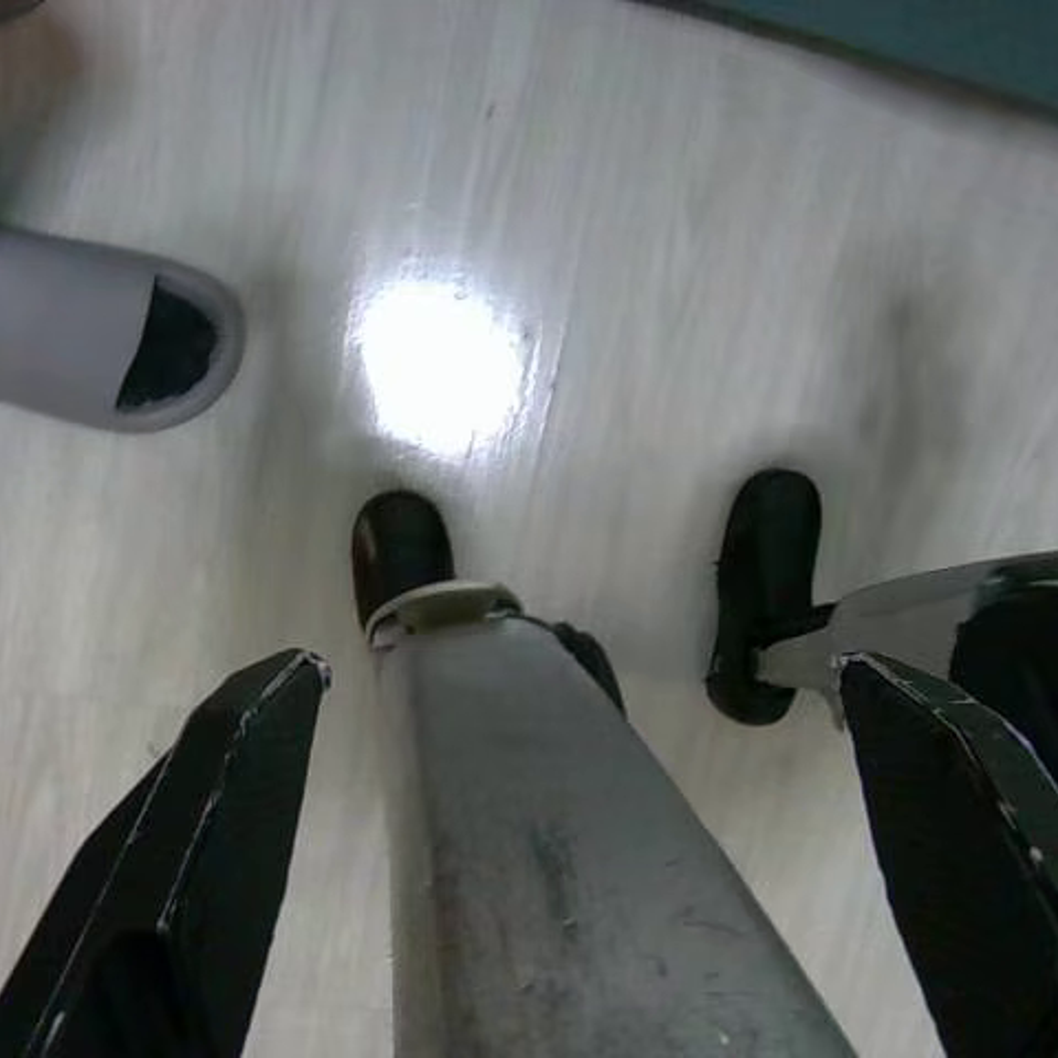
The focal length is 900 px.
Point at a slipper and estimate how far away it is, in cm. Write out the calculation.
Pixel: (78, 331)
Endpoints: (5, 400), (42, 236)
Span in pixels = √((42 - 5)² + (400 - 236)²) = 168 px
Real span ≈ 9.9 cm
Distance from the camera = focal length × real span / span in pixels = 900 × 9.9 / 168 = 53.0 cm
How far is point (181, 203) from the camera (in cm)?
55.2
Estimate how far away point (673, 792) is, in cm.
18.0
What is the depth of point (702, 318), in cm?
62.0
